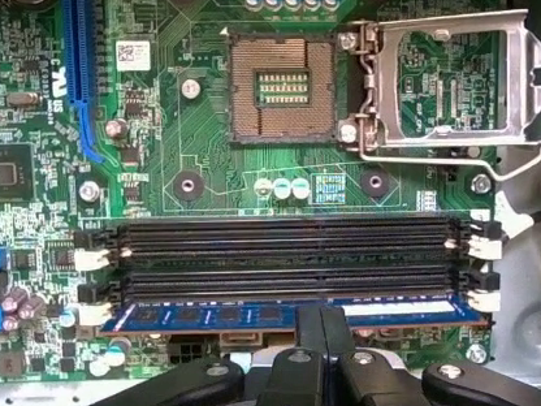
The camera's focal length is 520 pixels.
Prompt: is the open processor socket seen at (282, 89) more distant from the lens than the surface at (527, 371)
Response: No.

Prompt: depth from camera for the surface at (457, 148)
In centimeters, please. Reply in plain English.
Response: The surface at (457, 148) has a depth from the camera of 19.5 centimeters.

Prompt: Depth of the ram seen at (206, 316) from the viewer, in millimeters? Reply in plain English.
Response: The camera is separated from the ram seen at (206, 316) by 193 millimeters.

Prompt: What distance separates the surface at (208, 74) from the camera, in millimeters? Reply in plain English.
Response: The surface at (208, 74) appears at a camera distance of 198 millimeters.

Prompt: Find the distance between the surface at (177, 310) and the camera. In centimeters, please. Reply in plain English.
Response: Along the camera's viewing axis, the surface at (177, 310) is 19.7 centimeters out.

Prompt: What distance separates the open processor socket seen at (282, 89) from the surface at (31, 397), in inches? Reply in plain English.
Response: From the open processor socket seen at (282, 89) to the surface at (31, 397) it is 6.8 inches.

